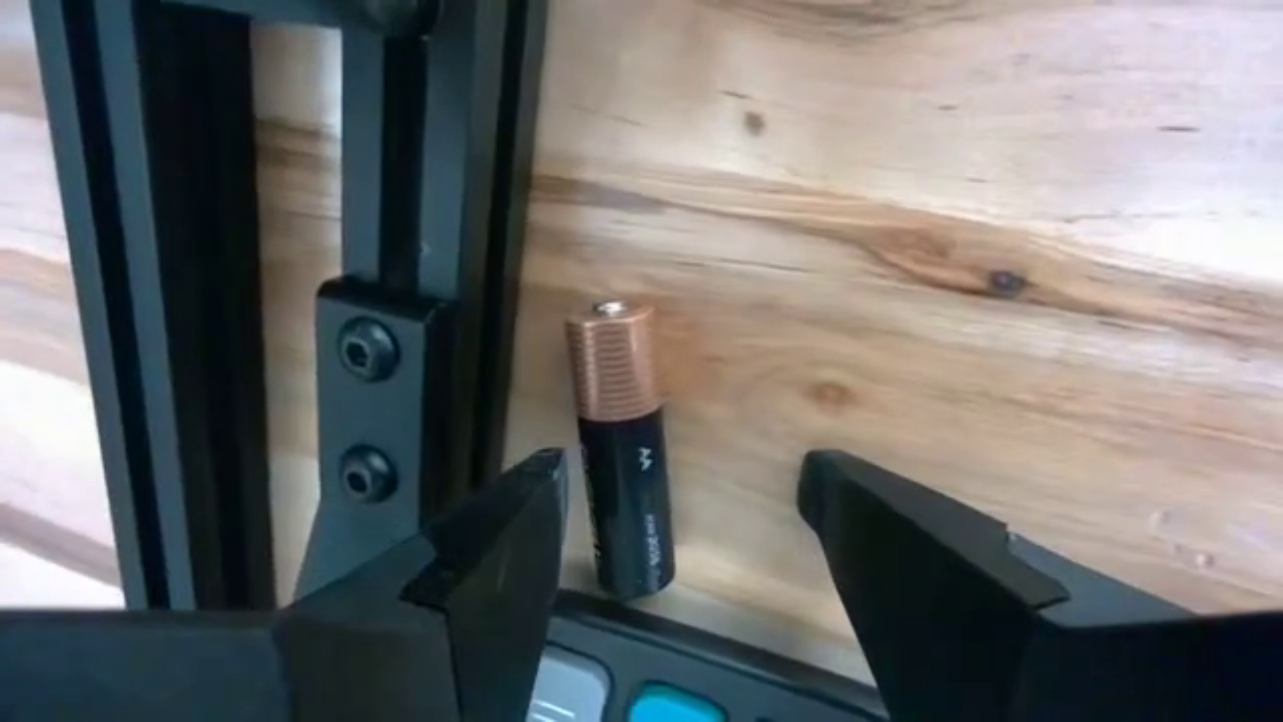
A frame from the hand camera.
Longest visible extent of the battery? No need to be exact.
5 centimeters or so.
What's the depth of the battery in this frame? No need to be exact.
That's 10 centimeters.
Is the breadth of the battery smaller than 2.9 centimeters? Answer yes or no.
yes
